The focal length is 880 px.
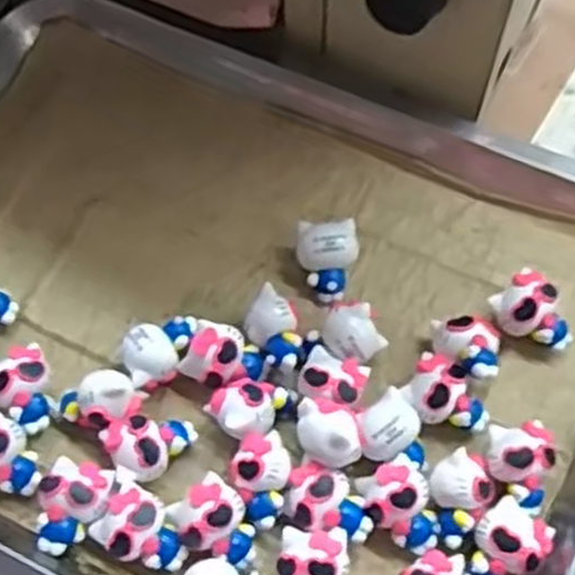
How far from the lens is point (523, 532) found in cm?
31.1

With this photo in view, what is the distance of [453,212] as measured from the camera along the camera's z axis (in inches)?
15.56

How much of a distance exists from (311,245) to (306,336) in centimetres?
4.0

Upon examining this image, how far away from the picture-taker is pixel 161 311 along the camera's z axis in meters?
0.377

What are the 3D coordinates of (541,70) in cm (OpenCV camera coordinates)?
(12.4, -10.6, 43.8)

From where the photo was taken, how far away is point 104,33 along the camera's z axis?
0.437 meters

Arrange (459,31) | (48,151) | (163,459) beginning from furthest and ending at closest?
(48,151)
(459,31)
(163,459)

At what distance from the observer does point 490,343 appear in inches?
13.54

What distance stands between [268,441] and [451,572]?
0.263 ft

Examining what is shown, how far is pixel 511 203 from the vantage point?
1.300 ft

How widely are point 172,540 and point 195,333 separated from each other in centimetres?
8.0

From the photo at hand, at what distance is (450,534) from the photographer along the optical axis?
1.045 feet

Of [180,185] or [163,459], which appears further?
[180,185]

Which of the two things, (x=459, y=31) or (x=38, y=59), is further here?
(x=38, y=59)

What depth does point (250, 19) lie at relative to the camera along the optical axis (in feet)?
1.403

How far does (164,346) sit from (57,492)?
7.0cm

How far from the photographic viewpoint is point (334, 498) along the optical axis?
0.318 meters

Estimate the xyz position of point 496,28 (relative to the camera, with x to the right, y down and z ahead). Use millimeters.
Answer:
(84, -104, 359)

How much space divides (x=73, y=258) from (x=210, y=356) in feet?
0.293

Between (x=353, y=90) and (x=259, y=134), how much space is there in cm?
5.3

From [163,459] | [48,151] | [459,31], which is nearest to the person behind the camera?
[163,459]

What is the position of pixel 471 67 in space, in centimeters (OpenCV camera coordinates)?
(7.8, -9.3, 37.8)
